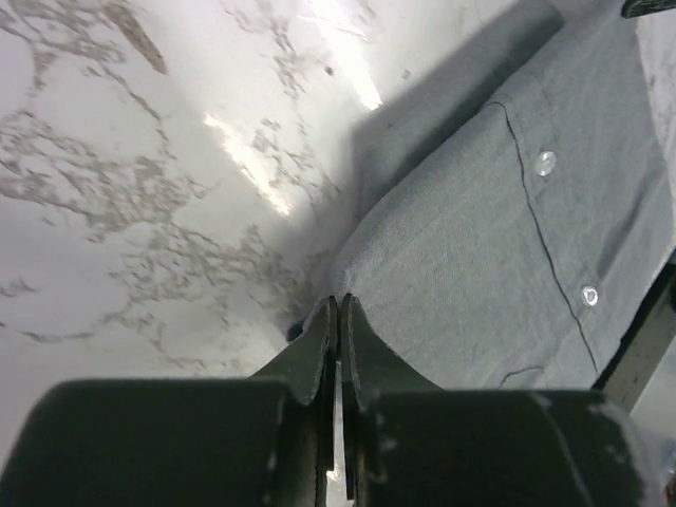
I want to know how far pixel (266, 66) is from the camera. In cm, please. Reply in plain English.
Pixel (266, 66) sits about 13.8 cm away.
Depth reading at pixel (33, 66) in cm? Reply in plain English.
Depth: 10.4 cm.
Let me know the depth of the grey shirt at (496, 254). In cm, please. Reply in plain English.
About 22.3 cm.
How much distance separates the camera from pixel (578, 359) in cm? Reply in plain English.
That's 30.2 cm.
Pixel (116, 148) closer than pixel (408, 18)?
yep
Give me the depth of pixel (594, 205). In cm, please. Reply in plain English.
Roughly 27.4 cm.
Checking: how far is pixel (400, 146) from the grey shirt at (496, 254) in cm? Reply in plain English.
8.7 cm or so.
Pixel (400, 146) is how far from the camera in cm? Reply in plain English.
Its depth is about 17.8 cm.
